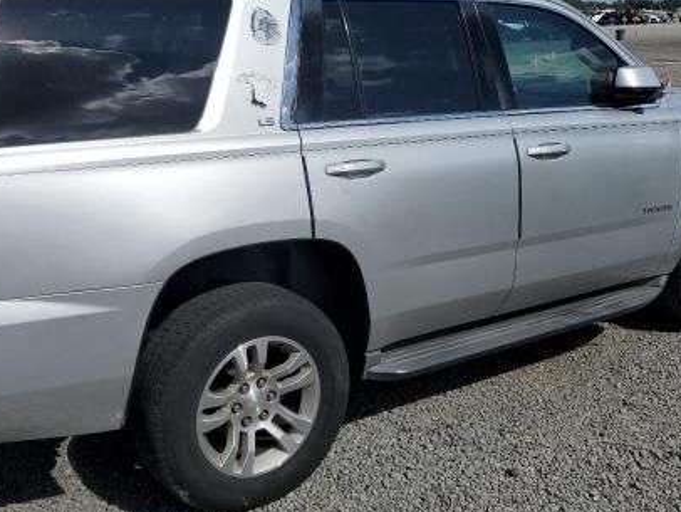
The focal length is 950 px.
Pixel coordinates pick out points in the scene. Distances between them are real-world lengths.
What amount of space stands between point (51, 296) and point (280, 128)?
3.31 ft

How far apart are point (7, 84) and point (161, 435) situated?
125cm

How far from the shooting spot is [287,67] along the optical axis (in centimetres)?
348

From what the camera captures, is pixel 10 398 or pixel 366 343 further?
pixel 366 343

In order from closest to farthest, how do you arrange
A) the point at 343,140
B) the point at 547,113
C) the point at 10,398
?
1. the point at 10,398
2. the point at 343,140
3. the point at 547,113

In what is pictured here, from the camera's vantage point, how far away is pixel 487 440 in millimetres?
4022

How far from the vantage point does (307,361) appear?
137 inches

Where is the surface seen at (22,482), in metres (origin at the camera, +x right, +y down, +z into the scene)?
(-1.26, 0.89, 3.77)

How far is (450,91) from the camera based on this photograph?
157 inches

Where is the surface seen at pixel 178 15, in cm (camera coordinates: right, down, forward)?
(-57, -85, 328)

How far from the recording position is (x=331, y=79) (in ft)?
11.9

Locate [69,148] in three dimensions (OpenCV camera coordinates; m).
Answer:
(-0.86, -0.34, 2.97)

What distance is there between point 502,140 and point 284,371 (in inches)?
54.8

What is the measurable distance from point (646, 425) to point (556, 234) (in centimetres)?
90

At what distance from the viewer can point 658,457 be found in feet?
12.6

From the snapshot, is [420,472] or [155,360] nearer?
[155,360]

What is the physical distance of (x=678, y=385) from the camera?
456cm

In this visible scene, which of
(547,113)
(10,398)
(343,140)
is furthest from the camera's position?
(547,113)

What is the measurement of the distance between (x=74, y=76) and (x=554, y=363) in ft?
9.54

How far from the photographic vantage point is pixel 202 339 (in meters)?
3.18

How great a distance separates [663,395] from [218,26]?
8.72 feet

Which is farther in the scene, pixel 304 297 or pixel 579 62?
pixel 579 62

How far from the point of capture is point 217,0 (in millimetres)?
3365
